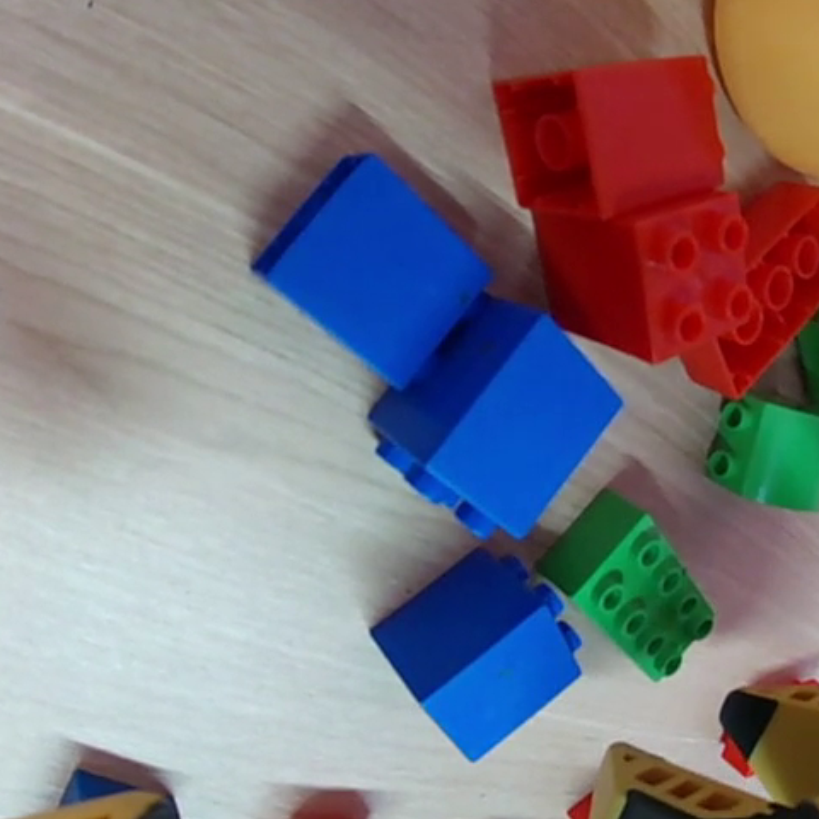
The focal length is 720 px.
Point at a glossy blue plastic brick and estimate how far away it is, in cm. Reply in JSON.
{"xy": [365, 256], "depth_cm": 13.0}
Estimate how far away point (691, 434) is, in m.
0.218
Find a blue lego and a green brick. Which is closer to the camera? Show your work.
Blue lego: at (493, 429), depth ≈ 14.1 cm
Green brick: at (611, 562), depth ≈ 19.3 cm
Compare the depths: 14.1 < 19.3
Answer: blue lego
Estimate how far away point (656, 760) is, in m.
0.192
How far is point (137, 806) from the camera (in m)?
0.083
